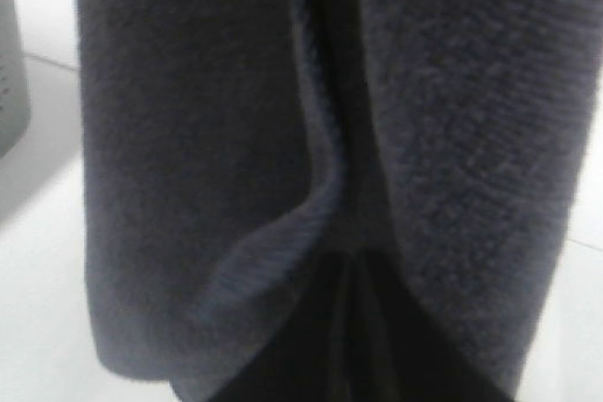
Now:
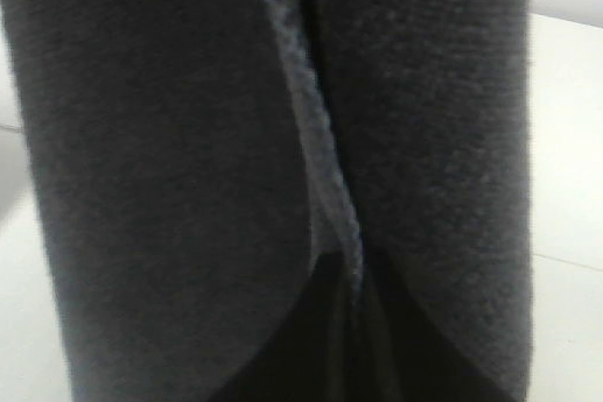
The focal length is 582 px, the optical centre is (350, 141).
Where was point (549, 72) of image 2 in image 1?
out of view
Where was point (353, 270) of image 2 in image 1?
on the gripper
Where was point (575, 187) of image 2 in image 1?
out of view
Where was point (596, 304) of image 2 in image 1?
out of view
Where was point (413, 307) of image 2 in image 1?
on the gripper
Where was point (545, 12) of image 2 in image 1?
out of view
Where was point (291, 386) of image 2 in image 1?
on the gripper
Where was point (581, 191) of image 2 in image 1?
out of view
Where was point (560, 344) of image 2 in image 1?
out of view
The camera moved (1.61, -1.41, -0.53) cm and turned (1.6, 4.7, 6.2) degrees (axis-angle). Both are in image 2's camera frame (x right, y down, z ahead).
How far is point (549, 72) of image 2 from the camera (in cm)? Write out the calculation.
Same point in image 1: out of view, so can't triangulate
Depth ≈ 74.3 cm
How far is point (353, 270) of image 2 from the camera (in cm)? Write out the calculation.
Same point in image 1: it moves with the camera, so can't triangulate
Depth ≈ 10.6 cm
